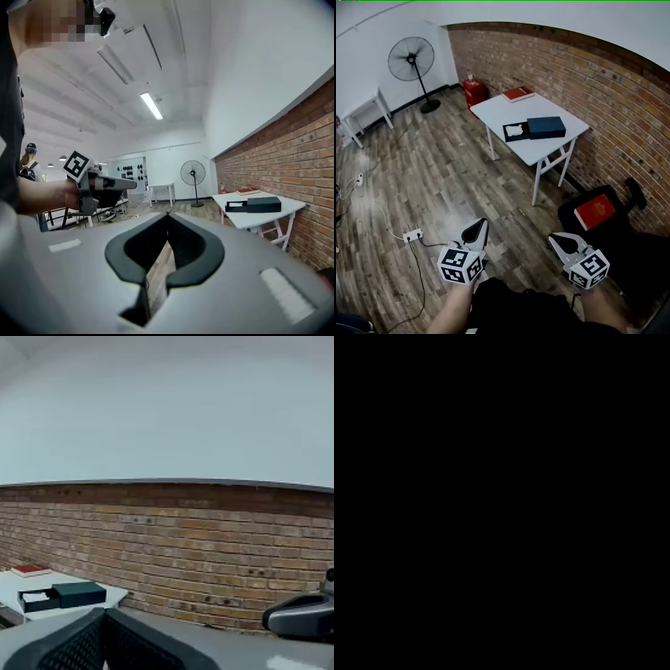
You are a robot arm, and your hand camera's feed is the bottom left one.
the box @ 63,595 to the surface at 236,617 dist (cm):
93.5
the surface at 236,617 z distance from camera (cm):
95.7
depth to the box @ 63,595 (cm):
62.3
viewer distance to the surface at 153,605 (cm):
101.1
the surface at 6,451 vs the surface at 266,503 nearer:
surface at 266,503
